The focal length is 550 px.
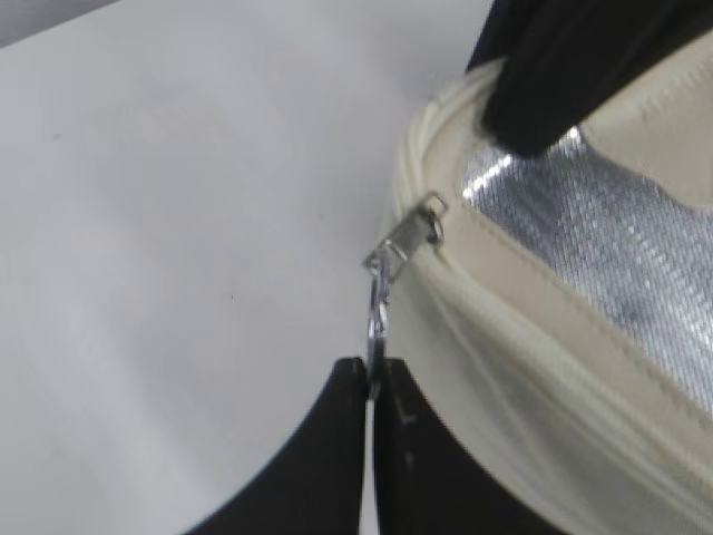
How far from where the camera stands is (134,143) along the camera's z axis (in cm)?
28.8

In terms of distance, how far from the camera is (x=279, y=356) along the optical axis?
23.1 cm

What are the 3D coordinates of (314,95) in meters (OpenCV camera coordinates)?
(-0.023, -0.087, 0.308)

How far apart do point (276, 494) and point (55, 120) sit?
0.288m

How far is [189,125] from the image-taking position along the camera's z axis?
29.5 centimetres

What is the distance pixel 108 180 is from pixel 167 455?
14.1cm

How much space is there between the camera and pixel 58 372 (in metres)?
0.226

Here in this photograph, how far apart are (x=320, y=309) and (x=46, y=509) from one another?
0.125m

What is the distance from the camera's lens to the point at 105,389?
223 millimetres

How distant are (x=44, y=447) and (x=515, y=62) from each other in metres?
0.213

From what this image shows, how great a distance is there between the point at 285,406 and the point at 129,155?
15.6 cm

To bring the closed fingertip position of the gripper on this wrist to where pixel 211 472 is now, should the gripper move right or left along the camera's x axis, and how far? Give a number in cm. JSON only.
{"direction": "left", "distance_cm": 5.7}

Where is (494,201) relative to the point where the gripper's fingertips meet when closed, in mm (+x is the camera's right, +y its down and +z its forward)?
(35, -49, 30)

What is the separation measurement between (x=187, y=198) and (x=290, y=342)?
9.3cm

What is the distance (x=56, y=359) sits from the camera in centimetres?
22.9

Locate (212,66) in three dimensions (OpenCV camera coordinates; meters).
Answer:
(-0.083, -0.106, 0.318)

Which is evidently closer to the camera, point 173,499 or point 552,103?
point 552,103

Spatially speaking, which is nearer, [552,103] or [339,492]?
[339,492]

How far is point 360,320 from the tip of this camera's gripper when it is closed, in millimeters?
120

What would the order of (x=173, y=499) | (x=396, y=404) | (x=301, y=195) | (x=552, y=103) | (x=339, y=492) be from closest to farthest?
(x=339, y=492)
(x=396, y=404)
(x=552, y=103)
(x=173, y=499)
(x=301, y=195)

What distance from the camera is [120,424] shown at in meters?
0.216

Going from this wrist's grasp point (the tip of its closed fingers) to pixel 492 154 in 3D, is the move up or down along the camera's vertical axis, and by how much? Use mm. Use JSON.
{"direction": "up", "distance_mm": 62}

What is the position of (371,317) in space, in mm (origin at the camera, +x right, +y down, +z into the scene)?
(7, 29, 238)

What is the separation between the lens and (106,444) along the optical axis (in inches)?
8.34

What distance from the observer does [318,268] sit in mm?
253

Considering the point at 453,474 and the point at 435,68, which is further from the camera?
the point at 435,68

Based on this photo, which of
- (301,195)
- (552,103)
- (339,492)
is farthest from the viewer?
(301,195)
